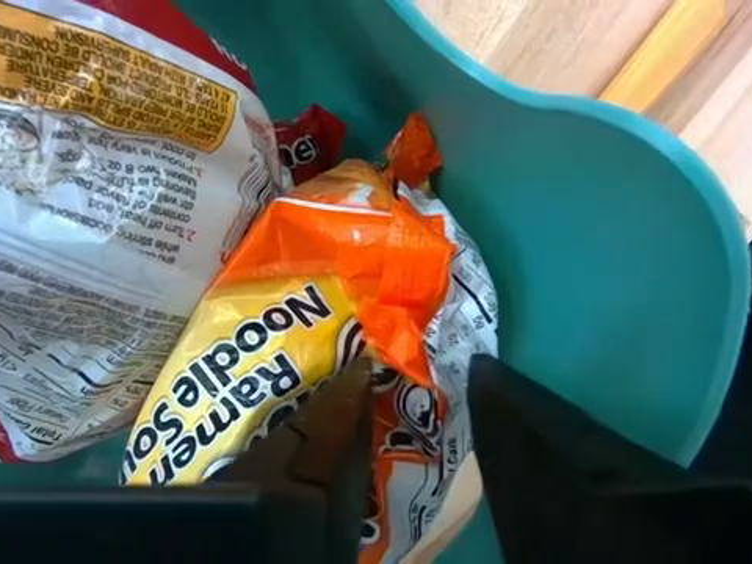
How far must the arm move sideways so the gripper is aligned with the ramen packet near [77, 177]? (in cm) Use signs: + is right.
-5.9
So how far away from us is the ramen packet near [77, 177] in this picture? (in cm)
8.3
